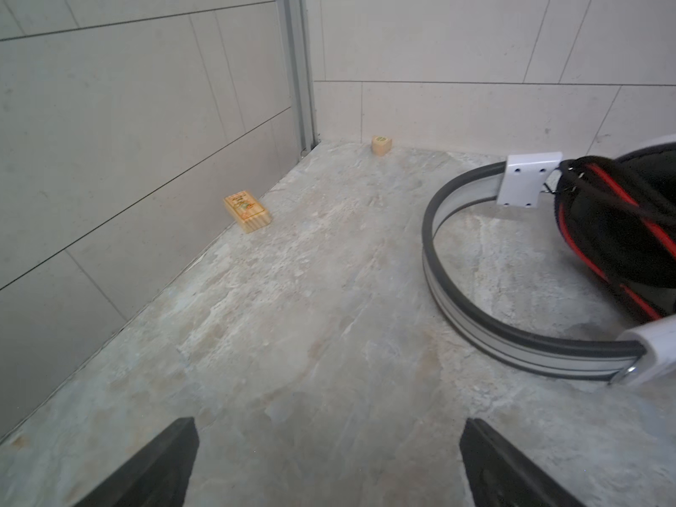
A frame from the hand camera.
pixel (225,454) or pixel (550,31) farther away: pixel (550,31)
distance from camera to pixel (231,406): 16.7 cm
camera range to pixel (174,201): 31.0 cm
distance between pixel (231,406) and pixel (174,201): 23.2 cm
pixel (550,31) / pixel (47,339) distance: 57.6 cm
